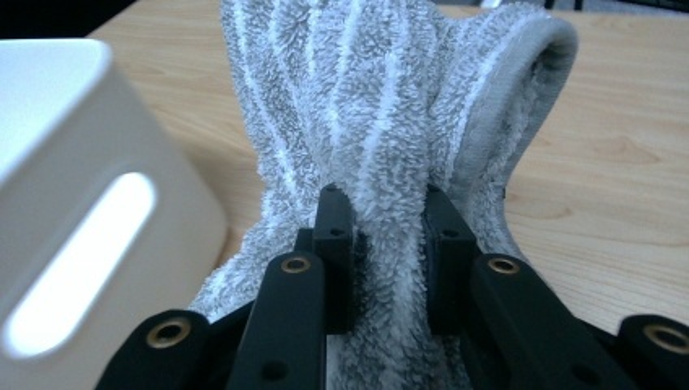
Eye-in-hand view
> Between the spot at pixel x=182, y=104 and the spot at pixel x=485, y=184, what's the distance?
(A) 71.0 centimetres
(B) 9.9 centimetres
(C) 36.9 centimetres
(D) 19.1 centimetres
C
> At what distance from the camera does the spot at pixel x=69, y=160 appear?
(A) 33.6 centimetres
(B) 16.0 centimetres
B
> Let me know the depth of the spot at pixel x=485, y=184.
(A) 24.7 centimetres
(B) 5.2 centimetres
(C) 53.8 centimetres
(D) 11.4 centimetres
D
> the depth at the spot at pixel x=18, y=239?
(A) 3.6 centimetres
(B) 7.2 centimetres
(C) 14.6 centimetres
C
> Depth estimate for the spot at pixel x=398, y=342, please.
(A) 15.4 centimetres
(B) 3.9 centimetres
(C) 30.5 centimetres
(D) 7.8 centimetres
D
